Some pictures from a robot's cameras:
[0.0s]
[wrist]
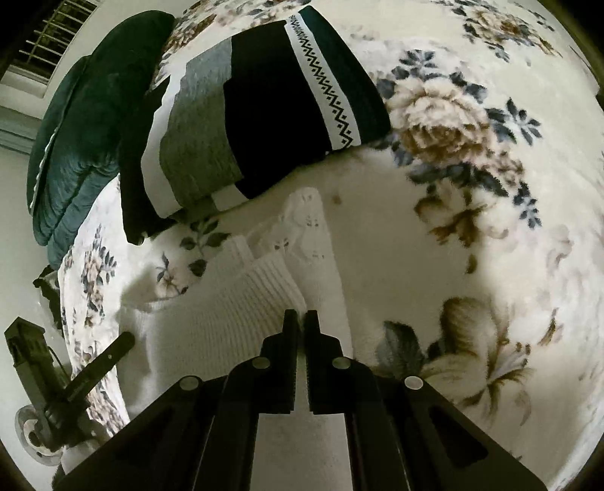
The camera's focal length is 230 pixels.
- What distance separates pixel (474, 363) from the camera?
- 115 mm
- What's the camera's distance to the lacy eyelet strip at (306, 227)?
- 152 mm
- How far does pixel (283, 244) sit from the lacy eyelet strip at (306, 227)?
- 19 mm
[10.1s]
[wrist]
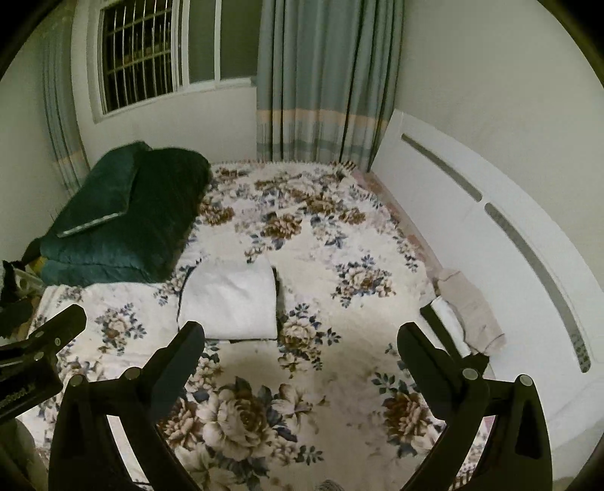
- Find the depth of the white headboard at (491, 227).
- 620 mm
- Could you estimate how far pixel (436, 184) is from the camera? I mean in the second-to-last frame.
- 150 mm
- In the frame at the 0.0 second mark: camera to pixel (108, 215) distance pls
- 313 mm
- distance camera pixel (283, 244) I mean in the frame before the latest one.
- 155 mm
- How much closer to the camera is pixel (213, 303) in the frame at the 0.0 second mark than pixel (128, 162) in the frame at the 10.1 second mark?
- 670 mm
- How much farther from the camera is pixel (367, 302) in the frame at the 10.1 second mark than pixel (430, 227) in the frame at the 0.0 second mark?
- 548 mm
